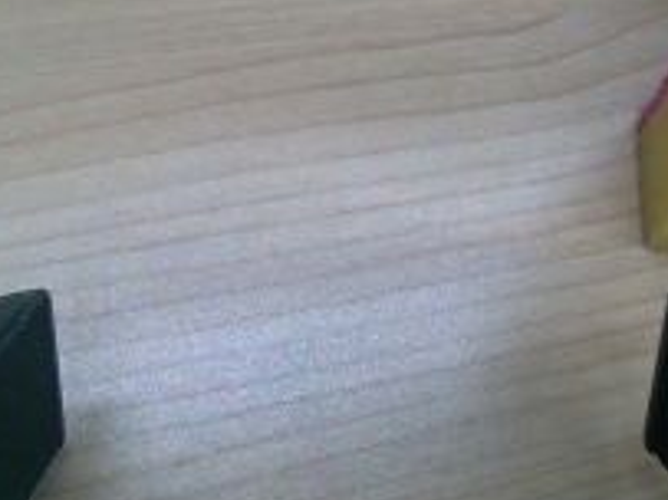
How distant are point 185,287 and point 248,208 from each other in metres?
0.019

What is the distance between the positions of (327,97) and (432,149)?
23 millimetres

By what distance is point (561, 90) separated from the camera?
0.480 feet

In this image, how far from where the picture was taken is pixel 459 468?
0.341 feet

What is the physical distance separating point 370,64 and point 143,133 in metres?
0.047

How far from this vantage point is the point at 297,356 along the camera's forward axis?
0.111 m

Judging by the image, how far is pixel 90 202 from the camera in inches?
4.78

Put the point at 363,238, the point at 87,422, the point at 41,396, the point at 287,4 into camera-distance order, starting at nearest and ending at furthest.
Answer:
the point at 41,396 → the point at 87,422 → the point at 363,238 → the point at 287,4

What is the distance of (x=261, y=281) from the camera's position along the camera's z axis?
11.7cm

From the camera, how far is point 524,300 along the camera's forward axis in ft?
0.394

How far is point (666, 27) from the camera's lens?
0.159 meters

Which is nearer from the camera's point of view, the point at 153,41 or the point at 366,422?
the point at 366,422

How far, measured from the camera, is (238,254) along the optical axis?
119 mm

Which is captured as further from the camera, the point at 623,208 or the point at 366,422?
the point at 623,208

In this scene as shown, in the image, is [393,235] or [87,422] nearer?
[87,422]

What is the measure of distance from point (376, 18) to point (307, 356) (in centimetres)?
7.8

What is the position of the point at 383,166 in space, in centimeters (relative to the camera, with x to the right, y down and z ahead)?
(0.9, -1.5, 13.2)

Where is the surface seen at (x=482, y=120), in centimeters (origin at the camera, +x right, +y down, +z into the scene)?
(2.8, -2.5, 14.0)

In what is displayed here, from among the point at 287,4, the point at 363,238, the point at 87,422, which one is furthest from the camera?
the point at 287,4

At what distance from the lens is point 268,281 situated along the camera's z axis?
0.117 meters

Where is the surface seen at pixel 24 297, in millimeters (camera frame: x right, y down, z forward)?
(-37, 6, 82)

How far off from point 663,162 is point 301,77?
0.221 feet
